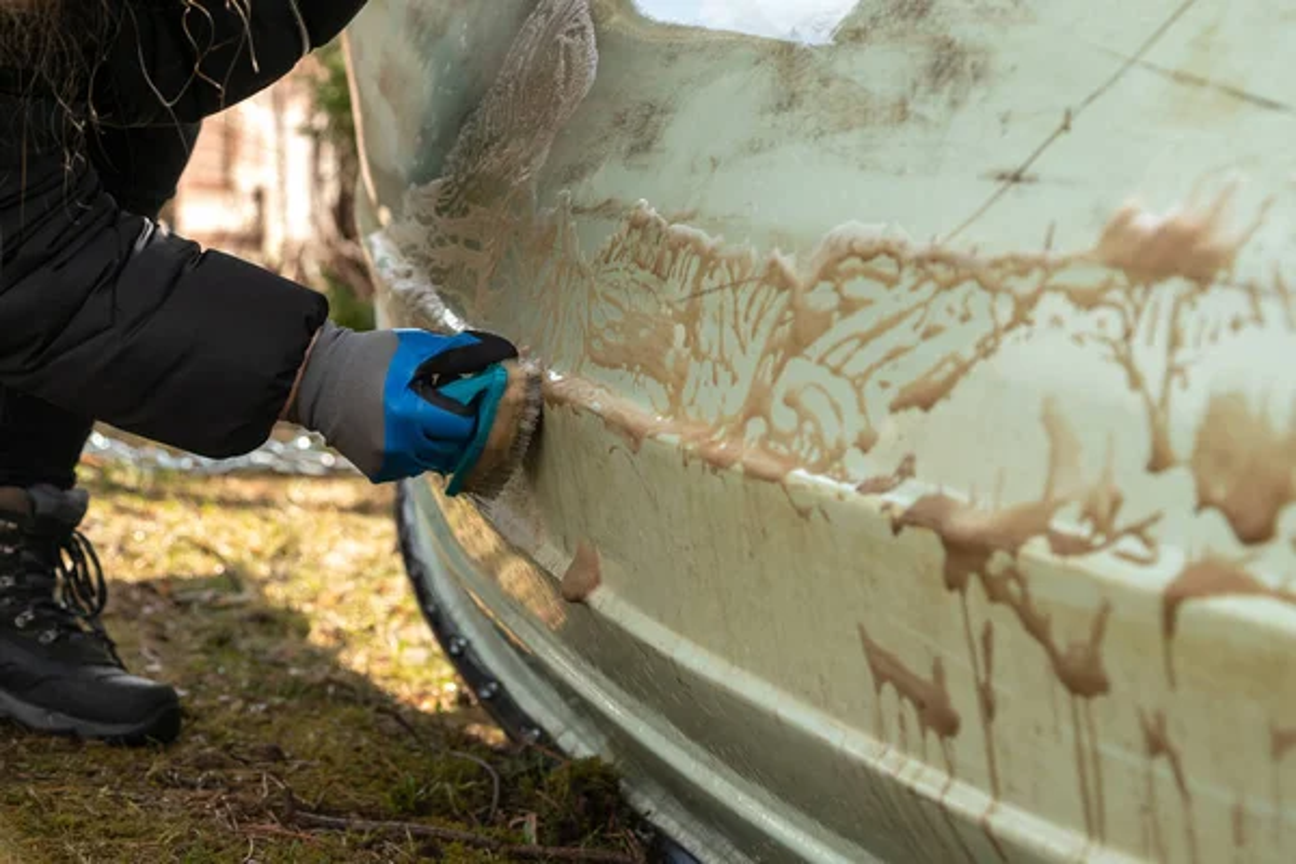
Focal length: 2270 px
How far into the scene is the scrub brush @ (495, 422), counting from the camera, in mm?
1649mm
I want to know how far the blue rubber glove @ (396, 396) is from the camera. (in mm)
1620mm
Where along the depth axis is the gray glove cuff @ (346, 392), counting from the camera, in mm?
1632mm
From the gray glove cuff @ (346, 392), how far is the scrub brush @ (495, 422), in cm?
10.9cm
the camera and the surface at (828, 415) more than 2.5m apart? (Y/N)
N
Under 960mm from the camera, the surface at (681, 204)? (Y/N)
N
